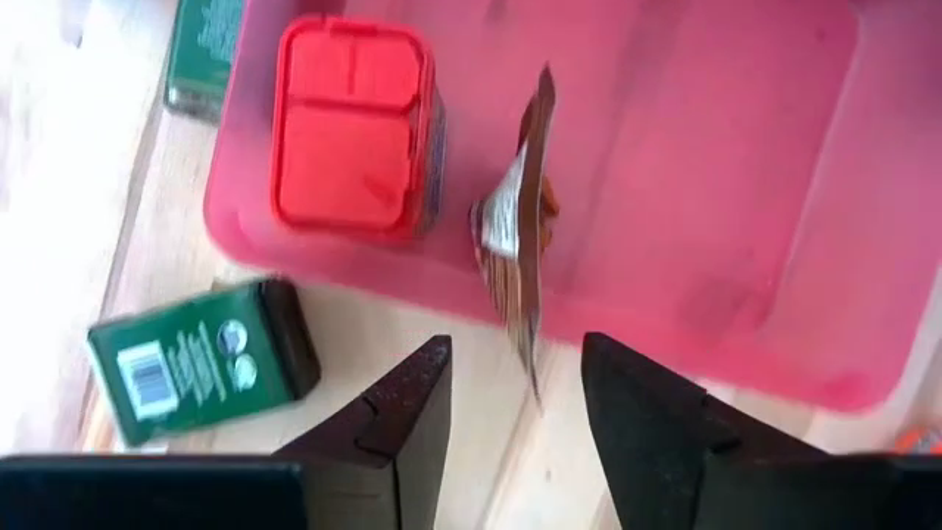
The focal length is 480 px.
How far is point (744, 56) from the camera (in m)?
0.221
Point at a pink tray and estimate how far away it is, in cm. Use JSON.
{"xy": [736, 221], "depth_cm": 22.9}
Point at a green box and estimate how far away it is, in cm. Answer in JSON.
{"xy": [199, 361], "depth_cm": 20.4}
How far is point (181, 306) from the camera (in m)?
0.204
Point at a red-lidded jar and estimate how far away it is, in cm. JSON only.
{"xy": [355, 124], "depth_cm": 14.4}
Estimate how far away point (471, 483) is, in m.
0.242
